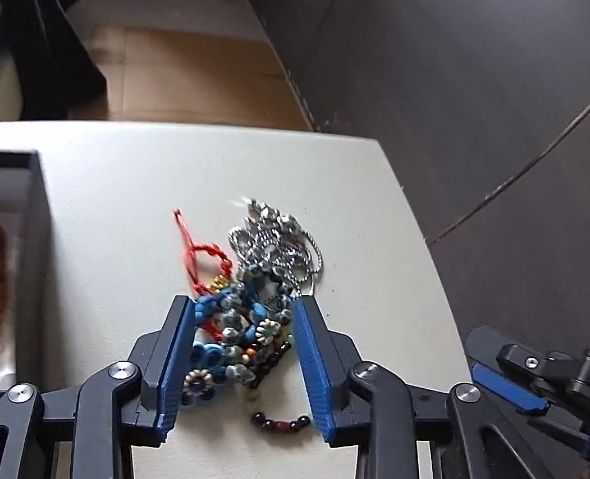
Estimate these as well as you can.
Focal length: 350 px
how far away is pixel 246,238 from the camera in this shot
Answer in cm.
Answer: around 21.8 centimetres
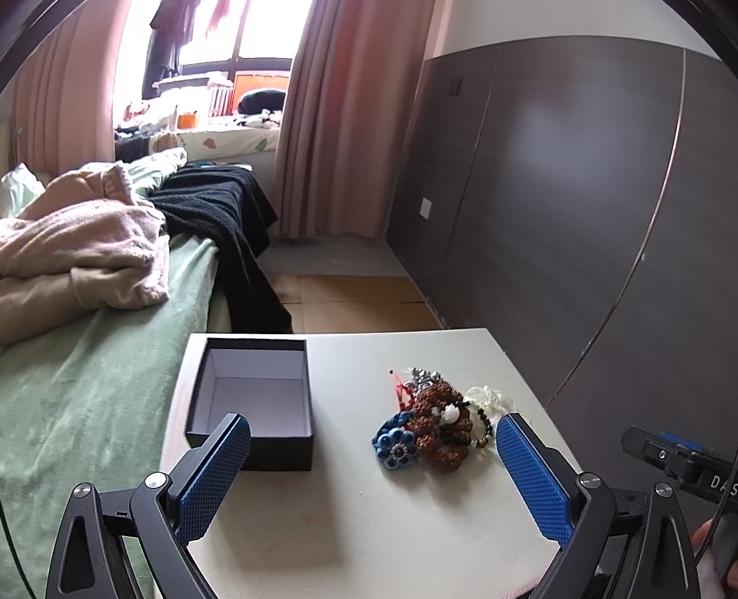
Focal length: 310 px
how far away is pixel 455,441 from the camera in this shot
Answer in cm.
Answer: around 26.1 centimetres
